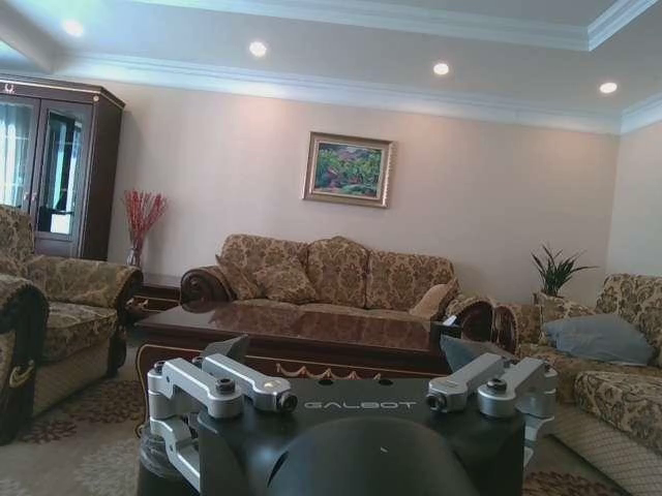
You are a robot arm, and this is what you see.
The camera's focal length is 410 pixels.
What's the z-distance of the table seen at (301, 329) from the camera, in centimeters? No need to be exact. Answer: 196
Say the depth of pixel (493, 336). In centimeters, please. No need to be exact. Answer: 271
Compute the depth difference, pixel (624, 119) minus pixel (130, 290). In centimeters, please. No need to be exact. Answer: 138
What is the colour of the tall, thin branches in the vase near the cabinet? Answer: The branches are red.
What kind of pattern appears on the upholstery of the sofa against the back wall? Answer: A floral, damask-like pattern
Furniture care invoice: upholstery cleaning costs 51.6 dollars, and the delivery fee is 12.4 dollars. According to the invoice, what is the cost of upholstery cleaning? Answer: The upholstery cleaning costs 51.6 dollars.
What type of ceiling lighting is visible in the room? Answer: Recessed spotlights, switched on
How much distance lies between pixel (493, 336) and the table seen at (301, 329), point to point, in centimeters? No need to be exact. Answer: 147
